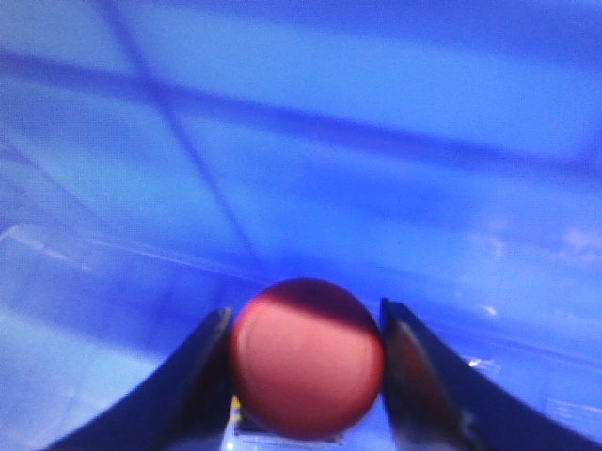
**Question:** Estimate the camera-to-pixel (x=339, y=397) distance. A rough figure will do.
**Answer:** approx. 4 in

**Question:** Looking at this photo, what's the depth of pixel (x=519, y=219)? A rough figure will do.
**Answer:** approx. 4 in

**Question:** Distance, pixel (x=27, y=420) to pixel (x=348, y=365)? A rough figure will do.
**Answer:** approx. 6 in

